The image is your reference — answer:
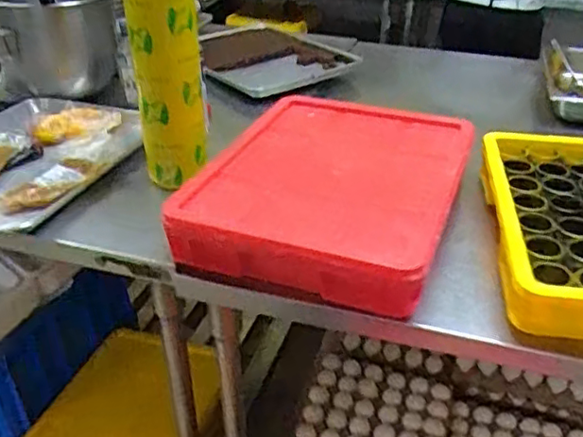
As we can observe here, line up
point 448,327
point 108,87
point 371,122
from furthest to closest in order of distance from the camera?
1. point 108,87
2. point 371,122
3. point 448,327

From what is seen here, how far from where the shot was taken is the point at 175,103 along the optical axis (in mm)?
962

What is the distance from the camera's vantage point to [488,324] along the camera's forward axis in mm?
800

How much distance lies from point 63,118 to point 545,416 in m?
1.213

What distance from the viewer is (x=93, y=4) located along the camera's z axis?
4.182ft

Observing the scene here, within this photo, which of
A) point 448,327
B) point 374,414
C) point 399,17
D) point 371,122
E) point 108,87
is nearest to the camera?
point 448,327

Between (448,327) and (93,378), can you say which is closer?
(448,327)

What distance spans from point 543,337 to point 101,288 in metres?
1.152

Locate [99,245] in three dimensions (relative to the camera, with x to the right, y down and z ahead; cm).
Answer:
(-28.9, 4.1, 92.8)

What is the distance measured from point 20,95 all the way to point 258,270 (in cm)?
87.3

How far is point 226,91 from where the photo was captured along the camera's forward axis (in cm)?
146.1

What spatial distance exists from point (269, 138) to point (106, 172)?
0.302 meters

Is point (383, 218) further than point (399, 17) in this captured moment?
No

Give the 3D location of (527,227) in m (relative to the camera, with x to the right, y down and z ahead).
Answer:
(0.327, 0.013, 0.831)

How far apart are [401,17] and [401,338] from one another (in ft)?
6.689

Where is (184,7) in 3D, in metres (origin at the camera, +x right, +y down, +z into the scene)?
(-0.157, -0.312, 0.898)

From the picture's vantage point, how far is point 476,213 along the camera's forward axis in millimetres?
1045

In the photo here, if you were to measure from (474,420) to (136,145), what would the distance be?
910mm

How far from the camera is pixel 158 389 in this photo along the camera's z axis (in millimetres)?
1489

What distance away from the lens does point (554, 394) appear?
1.336m

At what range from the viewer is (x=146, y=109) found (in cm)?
101.7

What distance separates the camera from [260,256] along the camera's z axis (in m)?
0.799

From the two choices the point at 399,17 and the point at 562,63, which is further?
the point at 399,17
